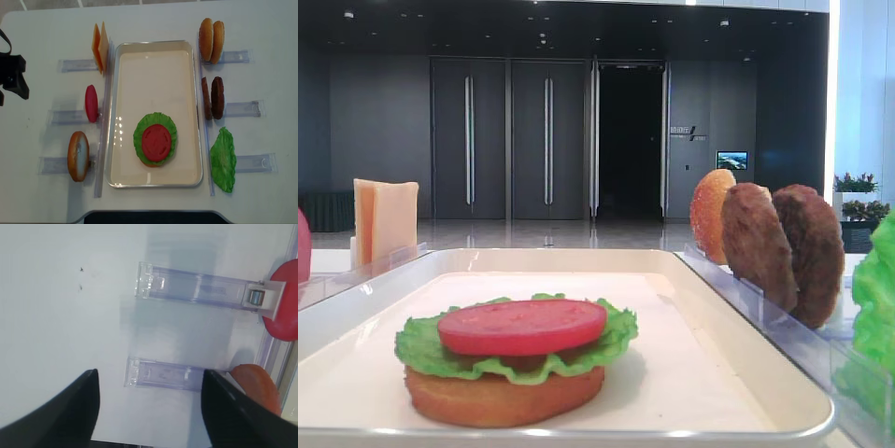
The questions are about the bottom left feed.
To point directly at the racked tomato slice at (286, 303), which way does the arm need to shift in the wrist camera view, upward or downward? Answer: up
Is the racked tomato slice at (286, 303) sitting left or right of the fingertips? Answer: right
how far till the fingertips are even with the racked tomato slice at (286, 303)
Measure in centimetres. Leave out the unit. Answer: 10.7
